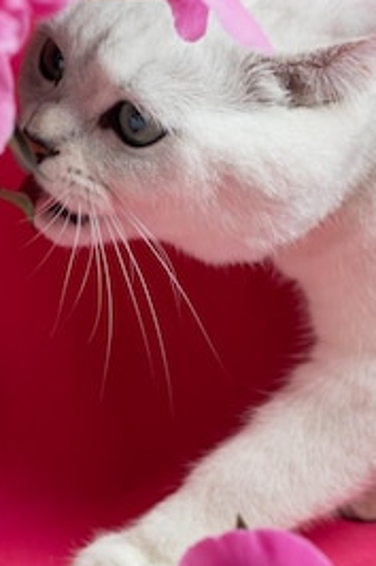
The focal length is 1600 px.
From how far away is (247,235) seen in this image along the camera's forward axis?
898 millimetres

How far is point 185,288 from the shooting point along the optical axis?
1189 mm

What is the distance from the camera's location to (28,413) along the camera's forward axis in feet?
3.79

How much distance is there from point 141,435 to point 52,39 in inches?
14.4

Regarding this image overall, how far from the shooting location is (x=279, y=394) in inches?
41.1

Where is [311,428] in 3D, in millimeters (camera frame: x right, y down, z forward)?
(77, 91, 1007)

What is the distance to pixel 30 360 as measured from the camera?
1165 millimetres

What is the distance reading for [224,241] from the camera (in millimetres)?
908

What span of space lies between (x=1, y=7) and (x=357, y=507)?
73cm

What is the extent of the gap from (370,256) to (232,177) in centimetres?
15

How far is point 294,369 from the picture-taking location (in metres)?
1.08

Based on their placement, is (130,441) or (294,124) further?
(130,441)

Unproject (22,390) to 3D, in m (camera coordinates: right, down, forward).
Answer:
(-0.12, 0.08, 1.16)

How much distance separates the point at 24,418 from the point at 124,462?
79 millimetres

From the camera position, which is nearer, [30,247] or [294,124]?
[294,124]

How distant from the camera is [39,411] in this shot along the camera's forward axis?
1157mm

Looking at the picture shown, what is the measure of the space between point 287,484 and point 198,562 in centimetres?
45

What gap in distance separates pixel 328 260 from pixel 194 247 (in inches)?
4.0

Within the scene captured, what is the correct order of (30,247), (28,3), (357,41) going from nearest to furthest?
(28,3), (357,41), (30,247)

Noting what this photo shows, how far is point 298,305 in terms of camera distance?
1190mm

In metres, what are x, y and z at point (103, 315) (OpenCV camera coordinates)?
(-0.06, 0.02, 1.17)

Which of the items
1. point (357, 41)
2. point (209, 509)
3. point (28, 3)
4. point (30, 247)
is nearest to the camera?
point (28, 3)
